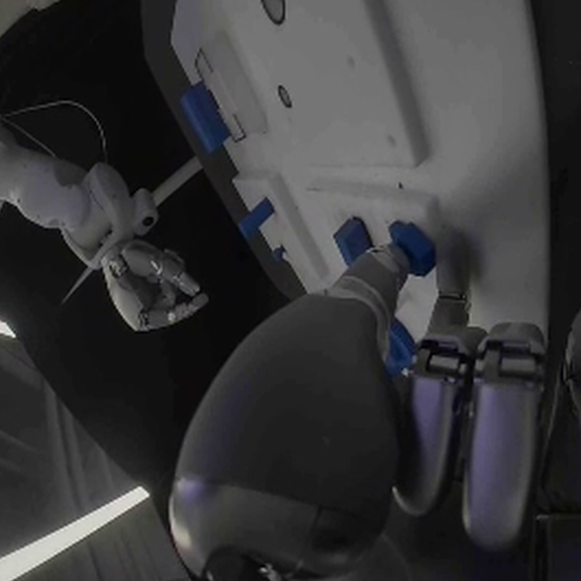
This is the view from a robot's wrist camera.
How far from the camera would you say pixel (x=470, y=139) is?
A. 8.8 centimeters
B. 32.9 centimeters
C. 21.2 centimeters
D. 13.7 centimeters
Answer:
A
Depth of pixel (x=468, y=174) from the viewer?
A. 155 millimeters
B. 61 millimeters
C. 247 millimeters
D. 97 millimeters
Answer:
D
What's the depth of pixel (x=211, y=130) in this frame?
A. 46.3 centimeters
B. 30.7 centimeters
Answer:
B
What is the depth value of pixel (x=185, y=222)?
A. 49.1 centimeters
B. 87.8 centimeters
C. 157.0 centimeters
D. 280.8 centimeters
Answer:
C
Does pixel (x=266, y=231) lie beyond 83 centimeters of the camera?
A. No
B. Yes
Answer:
A
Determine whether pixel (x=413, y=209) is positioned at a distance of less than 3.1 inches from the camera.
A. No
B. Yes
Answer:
A
